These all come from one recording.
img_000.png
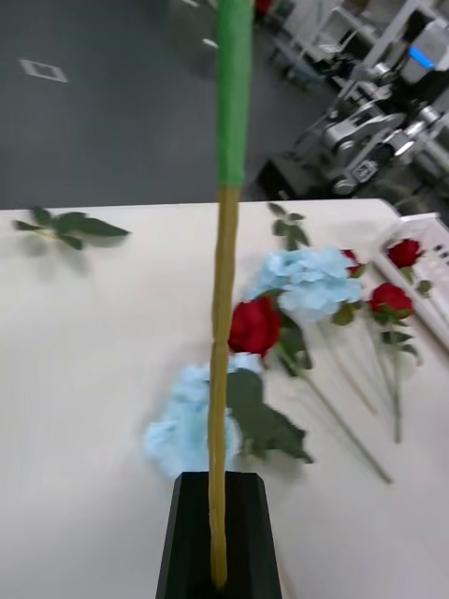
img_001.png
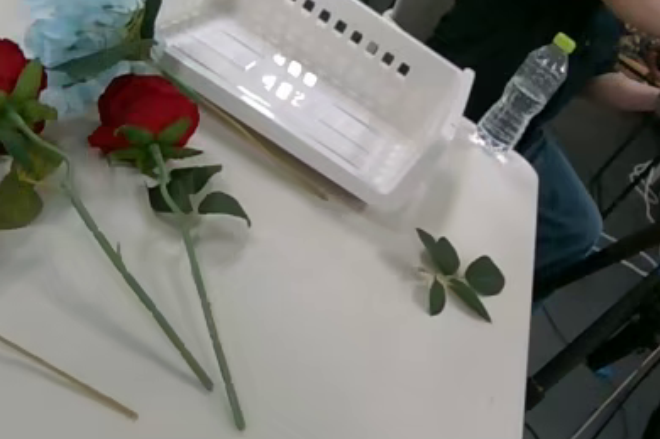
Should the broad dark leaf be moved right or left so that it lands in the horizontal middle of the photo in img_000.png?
right
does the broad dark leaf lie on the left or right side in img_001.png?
right
